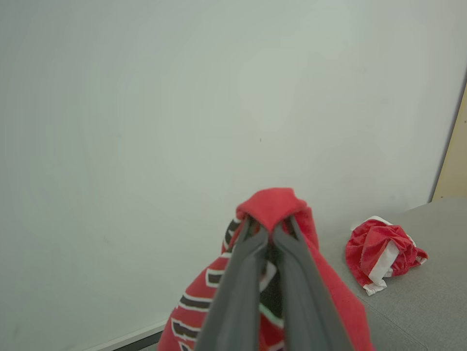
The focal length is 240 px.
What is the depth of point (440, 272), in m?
0.534
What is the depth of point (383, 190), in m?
1.164
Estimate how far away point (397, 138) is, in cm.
109.9
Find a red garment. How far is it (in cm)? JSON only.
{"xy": [383, 254], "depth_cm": 48.9}
